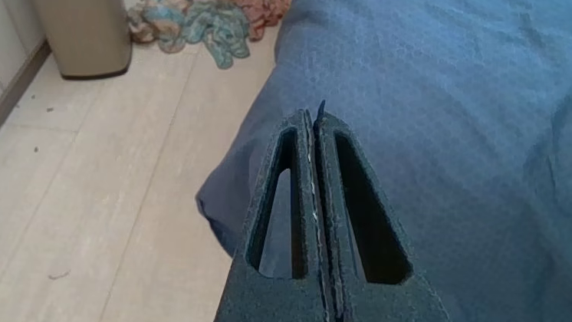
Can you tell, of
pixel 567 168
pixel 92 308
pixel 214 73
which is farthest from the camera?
pixel 214 73

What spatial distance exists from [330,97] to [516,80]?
0.141 m

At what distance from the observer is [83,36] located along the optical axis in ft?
3.767

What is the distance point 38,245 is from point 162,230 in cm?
25.1

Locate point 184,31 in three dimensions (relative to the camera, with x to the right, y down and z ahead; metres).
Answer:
(-0.275, -0.351, 1.323)

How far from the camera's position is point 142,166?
43.28 inches

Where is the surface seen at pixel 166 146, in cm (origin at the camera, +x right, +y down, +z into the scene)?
(-27.4, -3.5, 113.4)

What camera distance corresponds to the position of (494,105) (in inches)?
14.63

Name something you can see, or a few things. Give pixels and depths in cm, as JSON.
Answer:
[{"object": "pale wood floor", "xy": [98, 229], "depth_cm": 101.0}]

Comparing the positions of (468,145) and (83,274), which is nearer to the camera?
(468,145)

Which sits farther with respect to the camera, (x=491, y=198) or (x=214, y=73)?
(x=214, y=73)

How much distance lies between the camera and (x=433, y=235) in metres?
0.379

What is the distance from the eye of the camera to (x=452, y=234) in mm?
376

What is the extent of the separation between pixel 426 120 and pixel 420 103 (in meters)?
0.014

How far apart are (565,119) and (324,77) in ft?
0.583

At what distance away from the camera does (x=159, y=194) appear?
105.9 centimetres

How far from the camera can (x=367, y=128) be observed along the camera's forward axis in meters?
0.366

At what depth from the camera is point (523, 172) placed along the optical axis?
355 mm
